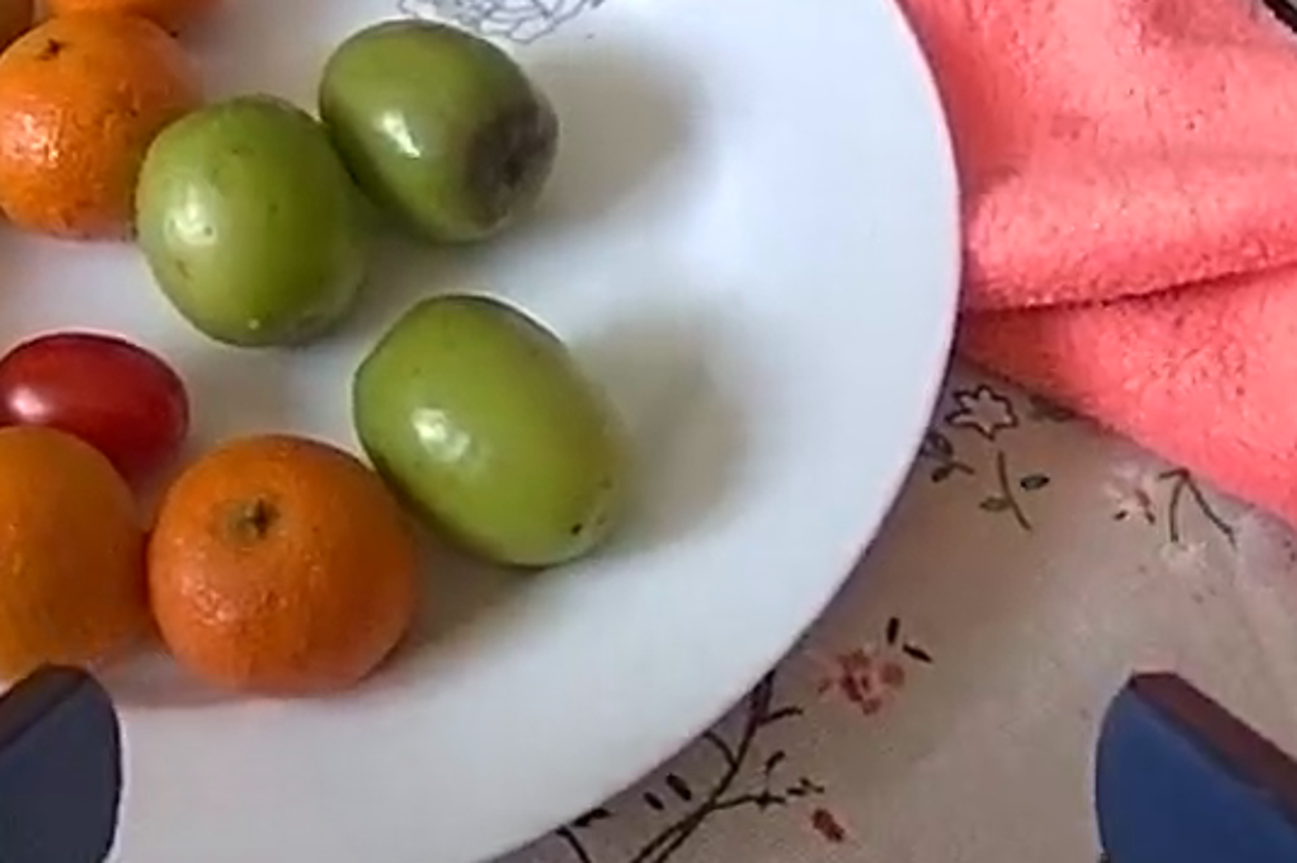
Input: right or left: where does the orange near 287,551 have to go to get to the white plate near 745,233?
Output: right
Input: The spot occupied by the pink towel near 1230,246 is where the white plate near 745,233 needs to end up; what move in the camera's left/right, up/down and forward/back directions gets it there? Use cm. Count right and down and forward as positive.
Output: [6.2, 0.2, -2.2]
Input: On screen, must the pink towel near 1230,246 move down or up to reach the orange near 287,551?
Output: down
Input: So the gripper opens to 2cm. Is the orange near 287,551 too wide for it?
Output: yes
